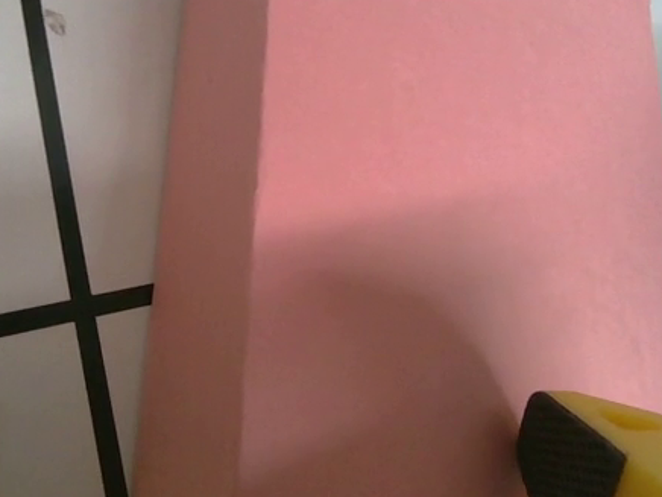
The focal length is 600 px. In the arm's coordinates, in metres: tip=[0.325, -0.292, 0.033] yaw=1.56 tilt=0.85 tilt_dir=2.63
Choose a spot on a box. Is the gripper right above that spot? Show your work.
Box: pixel (430, 181)
Where the gripper would land: (253, 418)
Gap right in the image ≈ 0.028 m
Gap up in the image ≈ 0.039 m
Image right, in the arm's axes = (cos(yaw), sin(yaw)) = (cos(1.56), sin(1.56)) = (0.011, 1.000)
Image up, in the arm's axes = (-sin(yaw), cos(yaw)) = (-1.000, 0.011)
Move = gap right · image right + gap up · image up = 0.028 · (0.011, 1.000) + 0.039 · (-1.000, 0.011) = (-0.039, 0.028) m
New position = tip + move = (0.325, -0.292) + (-0.039, 0.028) = (0.286, -0.264) m
Length of the move = √((-0.039)² + 0.028²) = 0.048 m
Lined up (within 0.02 m)? 0.048 ≥ 0.02, so no
